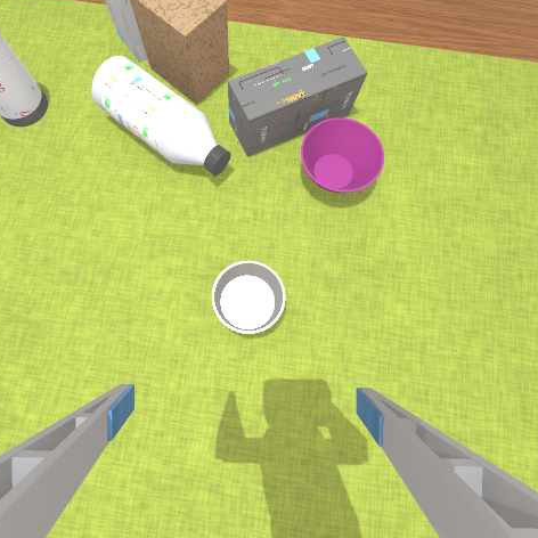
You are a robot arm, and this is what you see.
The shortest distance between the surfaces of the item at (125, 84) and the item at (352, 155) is 7 centimeters.
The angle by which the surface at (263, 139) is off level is 90 deg.
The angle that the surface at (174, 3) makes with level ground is 0 deg.
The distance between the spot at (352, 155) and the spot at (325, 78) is 9 centimeters.
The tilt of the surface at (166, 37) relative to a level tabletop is 90 deg.
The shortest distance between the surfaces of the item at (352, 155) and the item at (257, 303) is 10 centimeters.
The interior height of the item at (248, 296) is 3 centimeters.
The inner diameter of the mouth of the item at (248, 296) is 7 centimeters.
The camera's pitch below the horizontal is 75 deg.
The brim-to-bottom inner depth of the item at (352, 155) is 4 centimeters.
